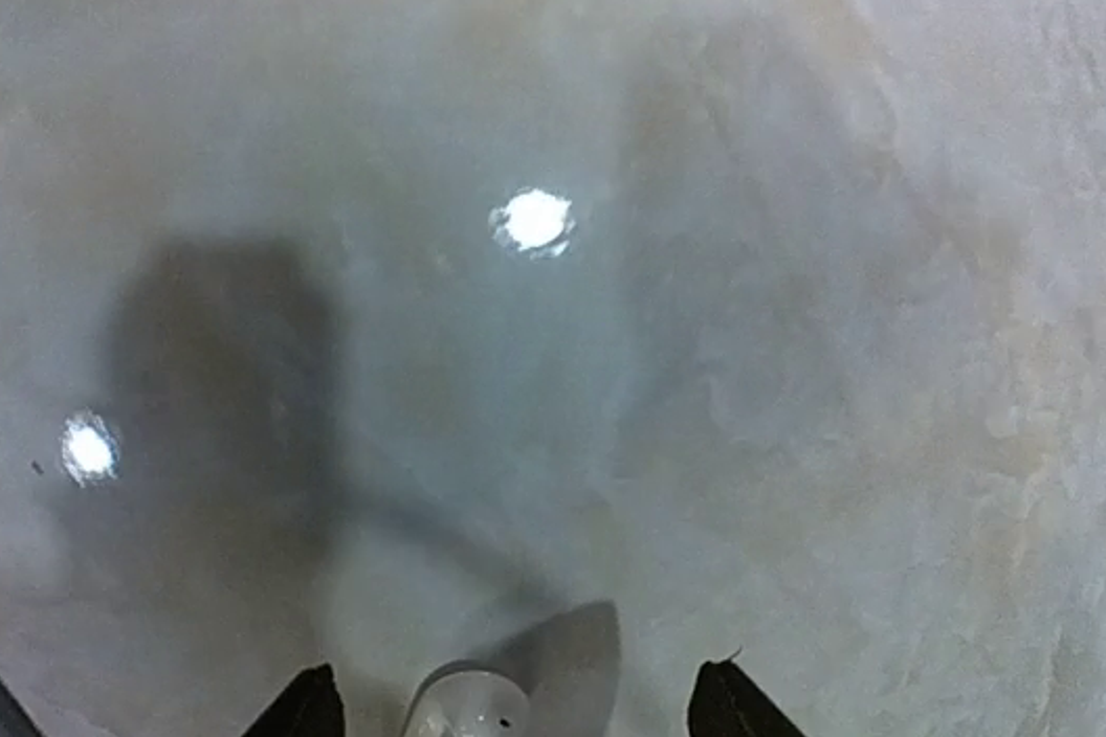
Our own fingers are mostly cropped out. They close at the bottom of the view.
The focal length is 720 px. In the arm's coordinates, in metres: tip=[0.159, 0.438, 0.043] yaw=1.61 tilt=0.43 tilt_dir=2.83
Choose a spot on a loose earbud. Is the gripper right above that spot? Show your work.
Loose earbud: at (463, 721)
Spot straight below the gripper: (491, 629)
Offset right in the picture: about -0.006 m
Offset up in the picture: about -0.020 m
Picture right, in the arm's axes = (cos(yaw), sin(yaw)) = (cos(1.61), sin(1.61)) = (-0.039, 0.999)
Picture up, in the arm's axes = (-sin(yaw), cos(yaw)) = (-0.999, -0.039)
Move = offset right * picture right + offset up * picture up = -0.006 * (-0.039, 0.999) + (-0.020) * (-0.999, -0.039) = (0.020, -0.005) m
New position = tip + move = (0.159, 0.438) + (0.020, -0.005) = (0.179, 0.433) m
Distance to move = sqrt(0.020^2 + (-0.005)^2) = 0.021 m
Lined up (within 0.02 m)? 0.021 >= 0.02, so no
